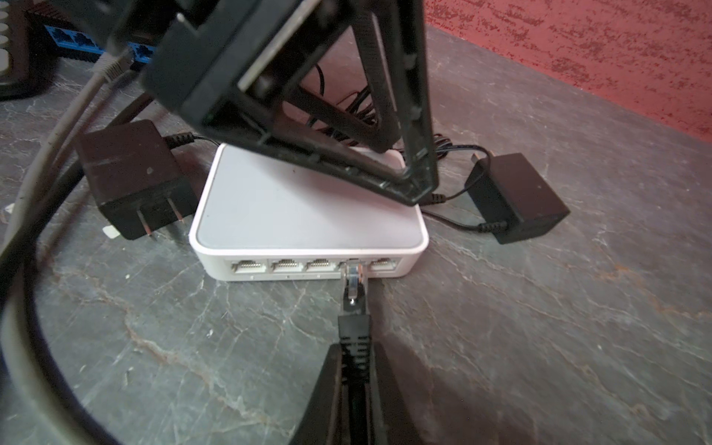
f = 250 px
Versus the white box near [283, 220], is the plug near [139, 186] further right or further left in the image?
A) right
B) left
B) left
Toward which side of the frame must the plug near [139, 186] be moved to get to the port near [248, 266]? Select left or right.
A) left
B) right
B) right
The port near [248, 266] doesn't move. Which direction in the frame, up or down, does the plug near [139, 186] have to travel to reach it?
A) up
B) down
B) down
